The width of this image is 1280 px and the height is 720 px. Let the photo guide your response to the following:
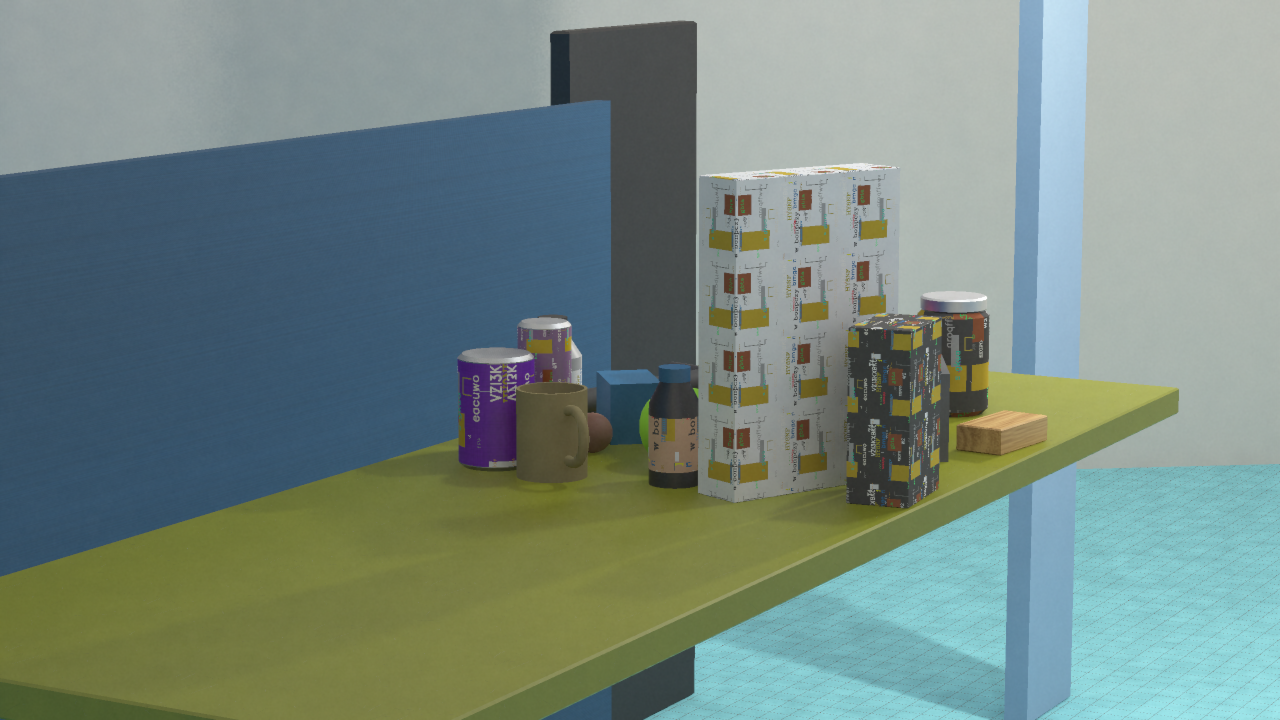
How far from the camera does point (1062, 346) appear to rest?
456.3 cm

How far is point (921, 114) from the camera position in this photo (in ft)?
21.041

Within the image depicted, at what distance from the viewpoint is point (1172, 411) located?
3.194 m

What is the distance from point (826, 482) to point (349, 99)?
3.736 m

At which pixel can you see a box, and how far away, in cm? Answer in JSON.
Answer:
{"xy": [786, 319], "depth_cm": 260.9}

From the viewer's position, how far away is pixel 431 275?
3.207m

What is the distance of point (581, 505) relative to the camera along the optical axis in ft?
8.505

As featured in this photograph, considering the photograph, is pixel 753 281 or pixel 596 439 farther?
pixel 596 439

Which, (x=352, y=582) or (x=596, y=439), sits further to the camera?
(x=596, y=439)

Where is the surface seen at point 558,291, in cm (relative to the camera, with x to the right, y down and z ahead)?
(-9.9, -8.3, 345.4)

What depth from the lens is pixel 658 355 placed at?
4.540 metres

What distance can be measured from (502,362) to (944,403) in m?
0.433

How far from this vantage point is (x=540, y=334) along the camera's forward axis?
2777 millimetres

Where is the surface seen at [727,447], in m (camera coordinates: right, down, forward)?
(0.080, 0.080, 2.601)

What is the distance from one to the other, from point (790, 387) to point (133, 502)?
66.0cm

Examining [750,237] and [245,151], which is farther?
[245,151]

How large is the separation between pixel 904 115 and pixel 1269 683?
1.990 meters

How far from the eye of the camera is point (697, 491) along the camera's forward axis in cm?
265.3
